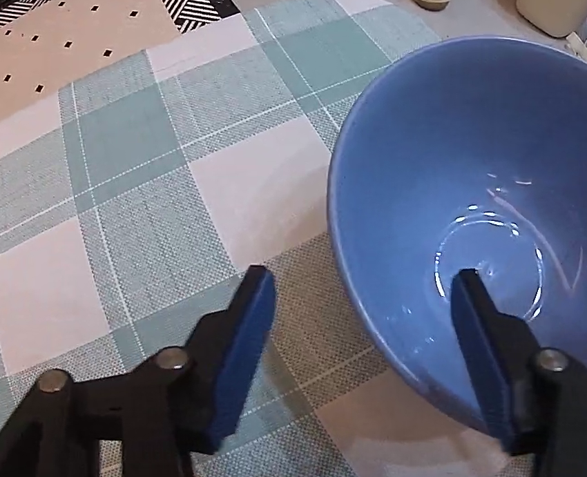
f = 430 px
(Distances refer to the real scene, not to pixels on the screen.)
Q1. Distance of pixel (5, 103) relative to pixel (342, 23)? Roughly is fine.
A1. around 127 centimetres

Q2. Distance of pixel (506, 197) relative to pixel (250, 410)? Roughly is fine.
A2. around 20 centimetres

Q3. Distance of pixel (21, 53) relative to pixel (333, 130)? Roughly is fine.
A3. around 147 centimetres

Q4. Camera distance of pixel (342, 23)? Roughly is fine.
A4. around 34 centimetres

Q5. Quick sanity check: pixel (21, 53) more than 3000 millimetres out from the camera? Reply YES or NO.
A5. NO

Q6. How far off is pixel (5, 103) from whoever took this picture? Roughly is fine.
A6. around 110 centimetres

